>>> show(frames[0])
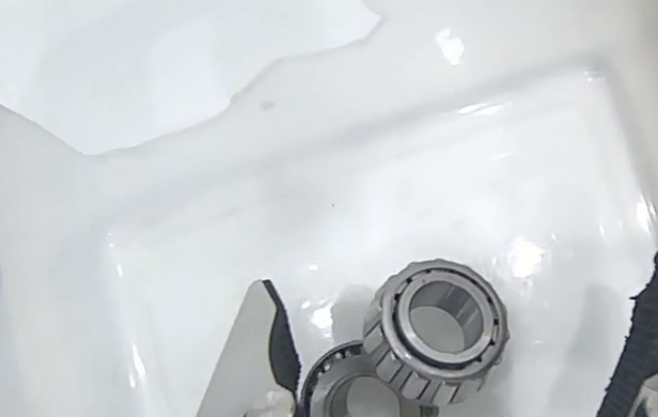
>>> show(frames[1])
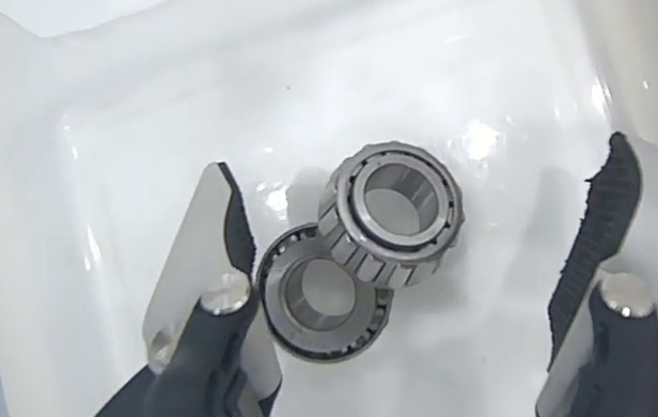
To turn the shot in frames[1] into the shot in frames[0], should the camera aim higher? Yes.
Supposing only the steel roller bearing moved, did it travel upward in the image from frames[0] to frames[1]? Yes.
